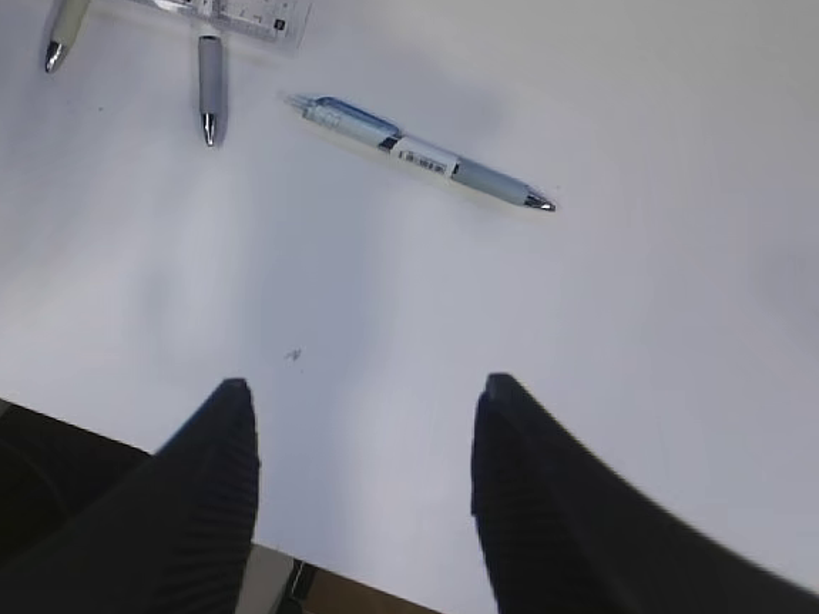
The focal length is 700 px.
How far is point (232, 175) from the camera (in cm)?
36.7
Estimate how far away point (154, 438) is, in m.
0.364
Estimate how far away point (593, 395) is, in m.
0.359
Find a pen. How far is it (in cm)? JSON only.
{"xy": [326, 111], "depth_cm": 35.9}
